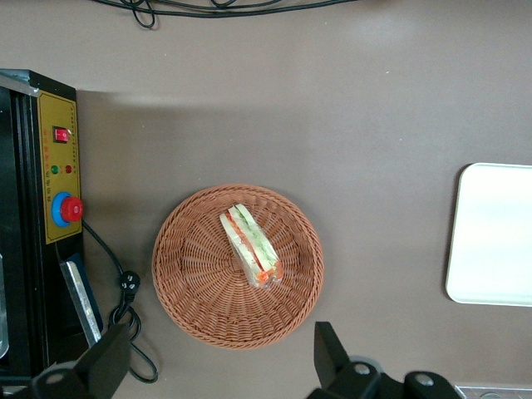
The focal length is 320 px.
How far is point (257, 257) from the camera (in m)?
0.500
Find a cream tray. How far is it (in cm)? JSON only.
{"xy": [495, 236], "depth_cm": 60.1}
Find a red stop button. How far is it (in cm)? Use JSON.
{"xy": [66, 209], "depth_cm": 51.7}
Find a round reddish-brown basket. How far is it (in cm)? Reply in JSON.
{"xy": [200, 274], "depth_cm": 59.8}
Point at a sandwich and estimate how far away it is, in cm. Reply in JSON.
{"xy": [252, 246], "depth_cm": 50.9}
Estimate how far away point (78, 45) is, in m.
0.566
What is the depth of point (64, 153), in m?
0.529
